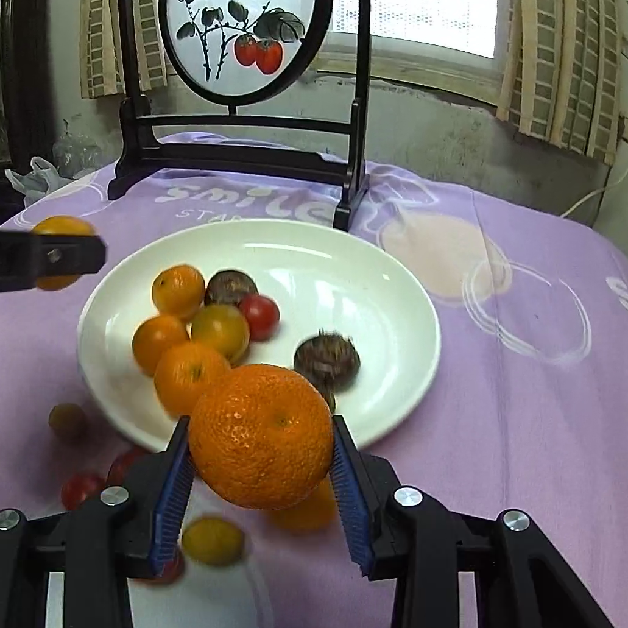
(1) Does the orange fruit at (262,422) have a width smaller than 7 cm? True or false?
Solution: true
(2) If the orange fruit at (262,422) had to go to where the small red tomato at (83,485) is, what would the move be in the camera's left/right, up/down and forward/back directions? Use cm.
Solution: 9.4 cm left, 5.6 cm down and 6.9 cm forward
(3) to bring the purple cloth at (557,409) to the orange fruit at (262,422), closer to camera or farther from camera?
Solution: closer
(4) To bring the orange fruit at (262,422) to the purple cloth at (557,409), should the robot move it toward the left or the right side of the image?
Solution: right
